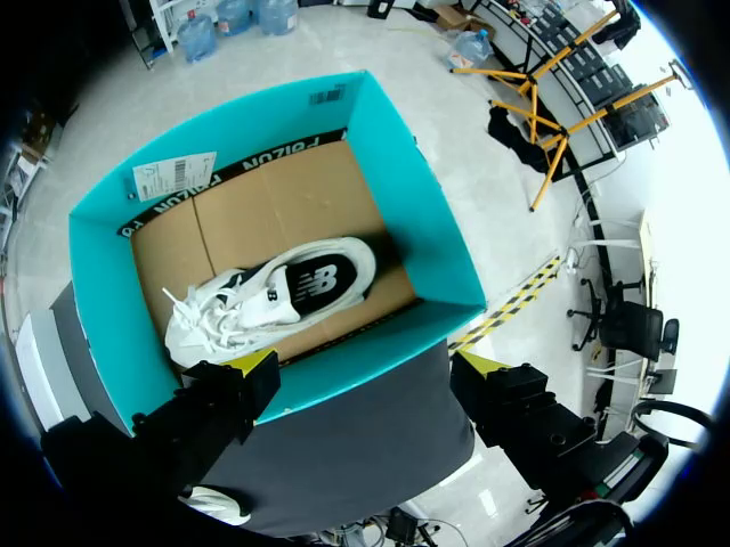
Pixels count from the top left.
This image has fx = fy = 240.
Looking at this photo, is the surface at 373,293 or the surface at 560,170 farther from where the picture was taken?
The surface at 560,170
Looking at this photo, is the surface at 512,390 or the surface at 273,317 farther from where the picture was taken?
The surface at 273,317
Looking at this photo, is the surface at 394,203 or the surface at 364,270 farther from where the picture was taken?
The surface at 394,203
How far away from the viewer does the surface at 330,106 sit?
24.5 centimeters
